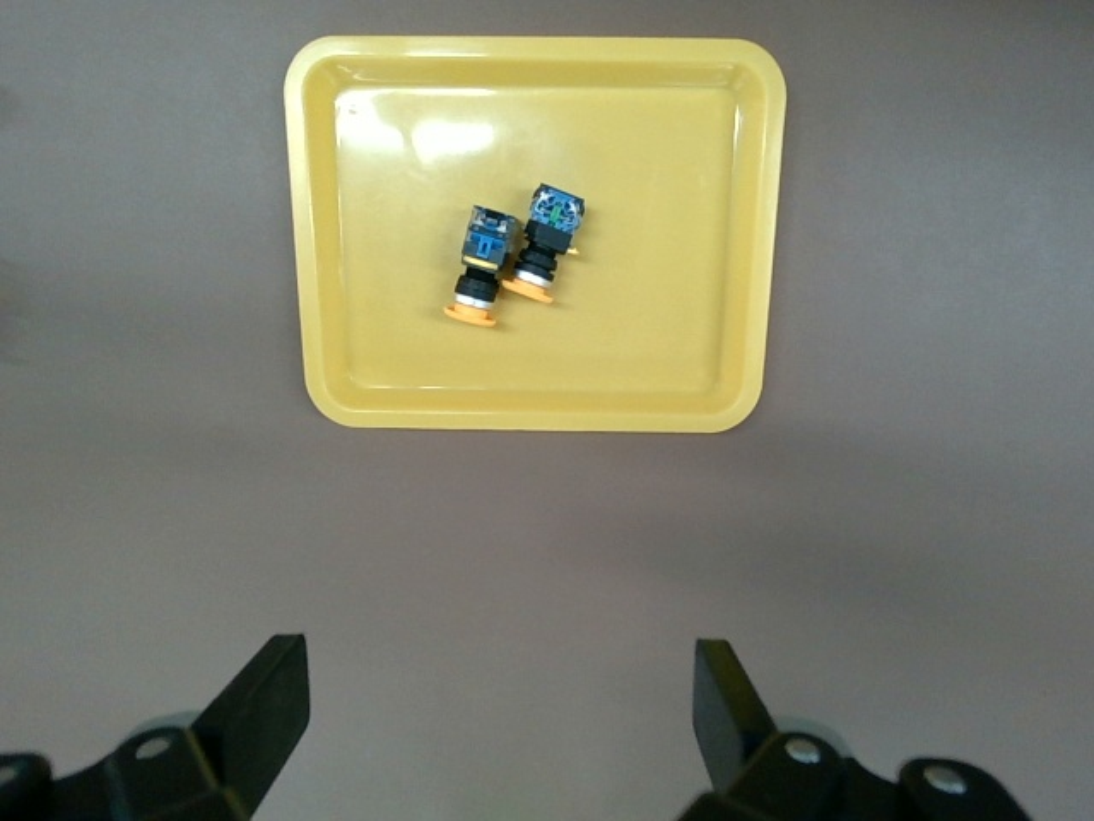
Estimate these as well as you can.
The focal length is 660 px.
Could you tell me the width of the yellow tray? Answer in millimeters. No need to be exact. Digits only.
331
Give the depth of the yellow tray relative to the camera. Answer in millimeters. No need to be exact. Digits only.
469
